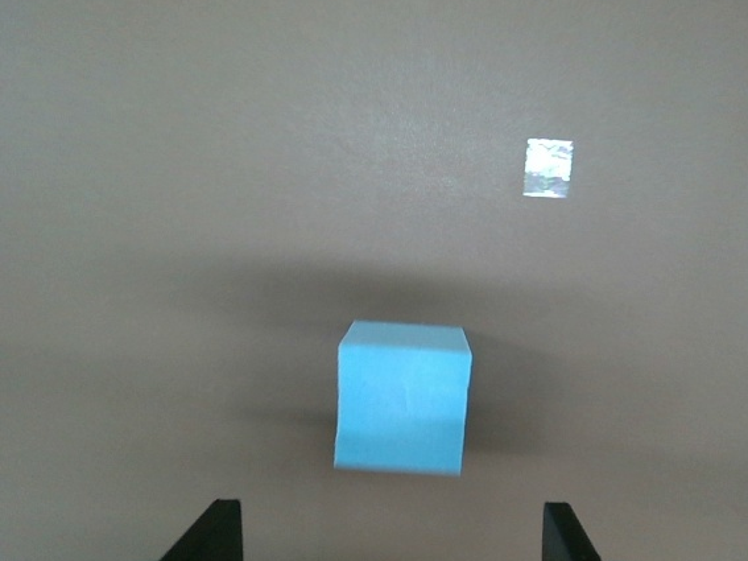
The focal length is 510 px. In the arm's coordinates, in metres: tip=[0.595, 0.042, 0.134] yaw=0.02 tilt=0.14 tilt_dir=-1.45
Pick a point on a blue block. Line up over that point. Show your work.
Blue block: pixel (403, 399)
Going straight down, the gripper lands at: (401, 419)
Gap right in the picture ≈ 0.001 m
Gap up in the picture ≈ 0.010 m
Picture right, in the arm's axes = (cos(yaw), sin(yaw)) = (cos(0.02), sin(0.02)) = (1.000, 0.020)
Picture up, in the arm's axes = (-sin(yaw), cos(yaw)) = (-0.020, 1.000)
Move = gap right × picture right + gap up × picture up = 0.001 × (1.000, 0.020) + 0.010 × (-0.020, 1.000) = (0.001, 0.010) m
New position = tip + move = (0.595, 0.042) + (0.001, 0.010) = (0.596, 0.052) m
Distance to move = √(0.001² + 0.010²) = 0.010 m
Already lined up (within 0.02 m)? 0.010 < 0.02, so yes
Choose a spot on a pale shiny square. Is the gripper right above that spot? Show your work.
Pale shiny square: pixel (550, 169)
Going straight down, the gripper lands at: (401, 419)
Gap right in the picture ≈ 0.083 m
Gap up in the picture ≈ 0.113 m
Picture right, in the arm's axes = (cos(yaw), sin(yaw)) = (cos(0.02), sin(0.02)) = (1.000, 0.020)
Picture up, in the arm's axes = (-sin(yaw), cos(yaw)) = (-0.020, 1.000)
Move = gap right × picture right + gap up × picture up = 0.083 × (1.000, 0.020) + 0.113 × (-0.020, 1.000) = (0.081, 0.115) m
New position = tip + move = (0.595, 0.042) + (0.081, 0.115) = (0.676, 0.157) m
Distance to move = √(0.081² + 0.115²) = 0.141 m
Lined up (within 0.02 m)? 0.141 ≥ 0.02, so no
